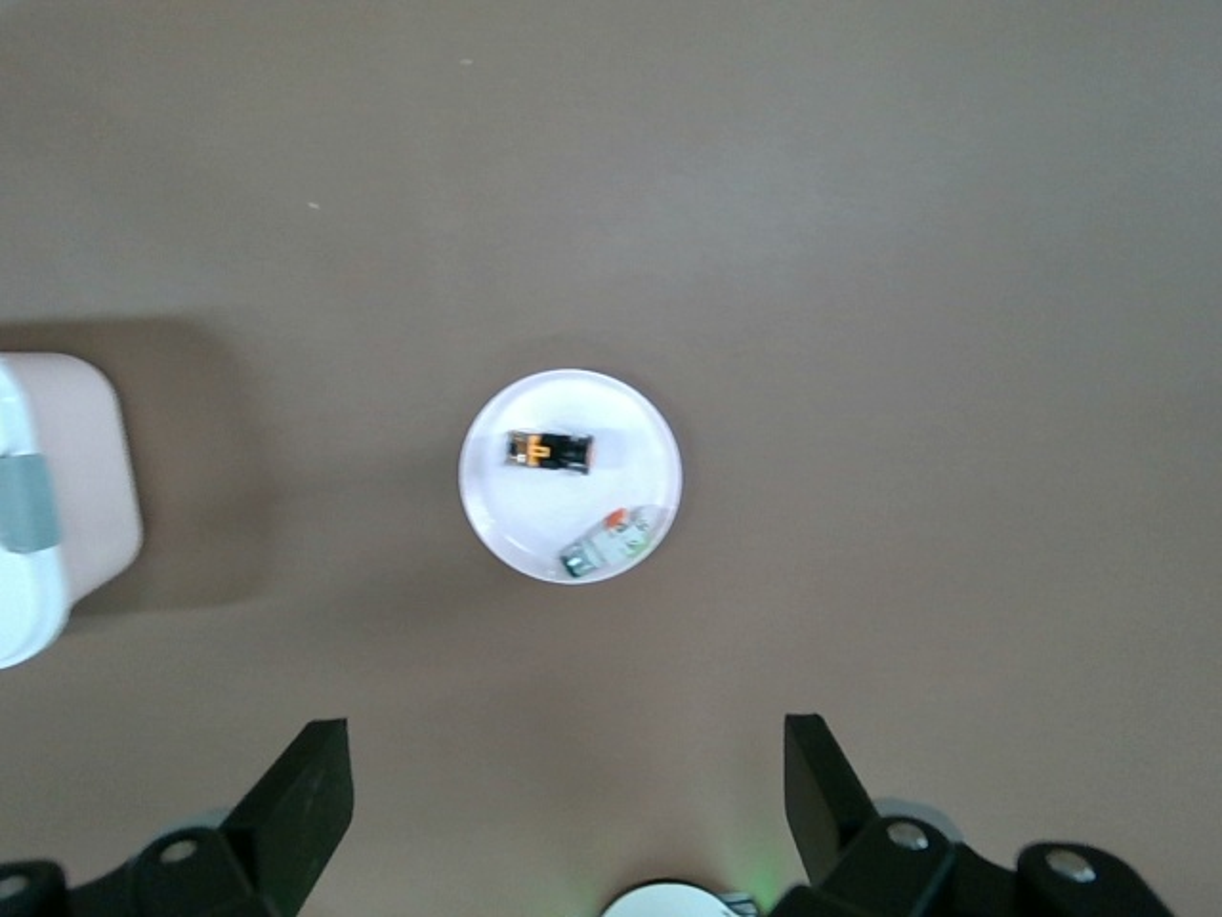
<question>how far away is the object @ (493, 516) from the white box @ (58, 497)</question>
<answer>~31.6 centimeters</answer>
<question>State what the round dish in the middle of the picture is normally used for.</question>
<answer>Holding or serving food</answer>
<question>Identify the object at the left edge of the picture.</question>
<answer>It is a white container with rounded corners and a blue-grey clasp.</answer>
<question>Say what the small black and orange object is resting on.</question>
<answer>A round white plate</answer>
